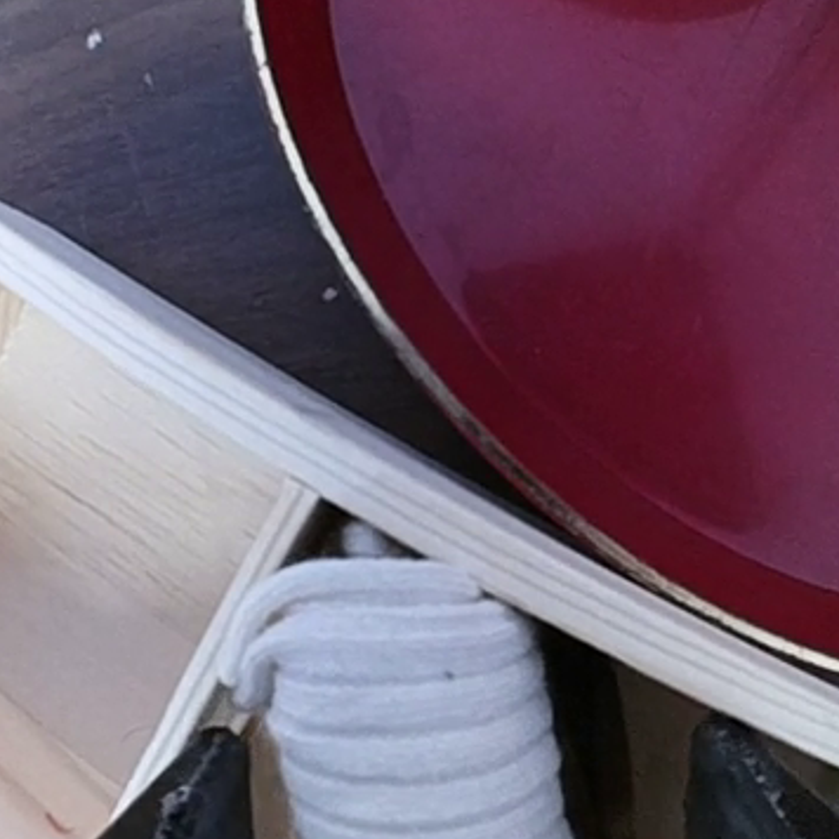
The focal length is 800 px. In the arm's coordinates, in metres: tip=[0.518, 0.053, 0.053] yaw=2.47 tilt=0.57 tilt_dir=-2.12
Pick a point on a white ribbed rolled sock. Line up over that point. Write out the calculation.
White ribbed rolled sock: pixel (413, 748)
Spot straight below the gripper: (471, 770)
Offset right in the image ≈ -0.005 m
Offset up in the image ≈ 0.008 m
Image right, in the arm's axes = (cos(yaw), sin(yaw)) = (cos(2.47), sin(2.47)) = (-0.783, 0.622)
Image up, in the arm's axes = (-sin(yaw), cos(yaw)) = (-0.622, -0.783)
Move = offset right × image right + offset up × image up = -0.005 × (-0.783, 0.622) + 0.008 × (-0.622, -0.783) = (-0.001, -0.009) m
Target = tip + move = (0.518, 0.053) + (-0.001, -0.009) = (0.517, 0.044) m
Length of the move = √((-0.001)² + (-0.009)²) = 0.009 m
Lined up already (within 0.02 m)? 0.009 < 0.02, so yes
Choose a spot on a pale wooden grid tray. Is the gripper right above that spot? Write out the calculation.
Pale wooden grid tray: pixel (472, 524)
Spot straight below the gripper: (471, 770)
Offset right in the image ≈ 0.002 m
Offset up in the image ≈ 0.033 m
Image right, in the arm's axes = (cos(yaw), sin(yaw)) = (cos(2.47), sin(2.47)) = (-0.783, 0.622)
Image up, in the arm's axes = (-sin(yaw), cos(yaw)) = (-0.622, -0.783)
Move = offset right × image right + offset up × image up = 0.002 × (-0.783, 0.622) + 0.033 × (-0.622, -0.783) = (-0.022, -0.025) m
Target = tip + move = (0.518, 0.053) + (-0.022, -0.025) = (0.496, 0.028) m
Length of the move = √((-0.022)² + (-0.025)²) = 0.033 m
Lined up (within 0.02 m)? 0.033 ≥ 0.02, so no
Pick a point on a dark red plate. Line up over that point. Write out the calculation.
Dark red plate: pixel (755, 253)
Spot straight below the gripper: (471, 770)
Offset right in the image ≈ 0.051 m
Offset up in the image ≈ 0.075 m
Image right, in the arm's axes = (cos(yaw), sin(yaw)) = (cos(2.47), sin(2.47)) = (-0.783, 0.622)
Image up, in the arm's axes = (-sin(yaw), cos(yaw)) = (-0.622, -0.783)
Move = offset right × image right + offset up × image up = 0.051 × (-0.783, 0.622) + 0.075 × (-0.622, -0.783) = (-0.087, -0.027) m
Target = tip + move = (0.518, 0.053) + (-0.087, -0.027) = (0.431, 0.026) m
Length of the move = √((-0.087)² + (-0.027)²) = 0.091 m
Lined up already (within 0.02 m)? 0.091 ≥ 0.02, so no
